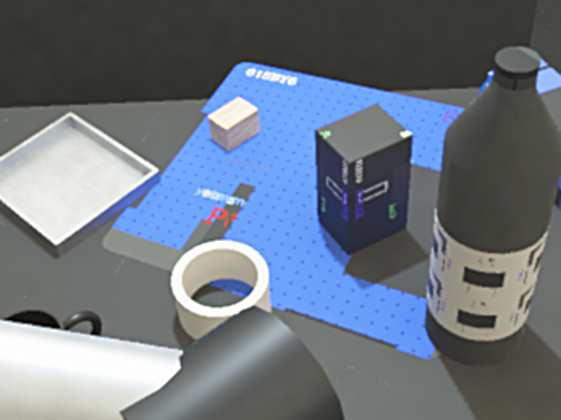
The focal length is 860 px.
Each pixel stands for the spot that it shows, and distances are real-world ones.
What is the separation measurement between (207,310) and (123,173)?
27.3cm

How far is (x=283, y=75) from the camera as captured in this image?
113.2 centimetres

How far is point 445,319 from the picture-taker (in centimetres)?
78.7

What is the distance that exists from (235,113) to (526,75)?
472 millimetres

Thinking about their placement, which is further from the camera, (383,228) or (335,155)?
(383,228)

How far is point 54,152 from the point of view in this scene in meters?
1.045

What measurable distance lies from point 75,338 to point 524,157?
1.127 feet

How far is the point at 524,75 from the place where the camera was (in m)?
0.612

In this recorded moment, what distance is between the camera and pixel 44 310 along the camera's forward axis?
778 mm

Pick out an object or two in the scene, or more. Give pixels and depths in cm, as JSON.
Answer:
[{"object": "tray", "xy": [67, 181], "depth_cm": 100.7}, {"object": "block", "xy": [233, 123], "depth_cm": 101.6}, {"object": "box", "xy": [362, 178], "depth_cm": 84.1}]

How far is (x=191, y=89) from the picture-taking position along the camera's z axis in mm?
1503

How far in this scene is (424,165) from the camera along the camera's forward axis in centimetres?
100.0

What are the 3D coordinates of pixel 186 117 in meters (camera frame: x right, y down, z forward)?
(-0.119, -0.118, 1.084)

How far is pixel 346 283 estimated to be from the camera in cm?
88.6

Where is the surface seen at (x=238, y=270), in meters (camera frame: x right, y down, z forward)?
(-0.044, 0.062, 0.884)

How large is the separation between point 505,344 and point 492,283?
95 mm
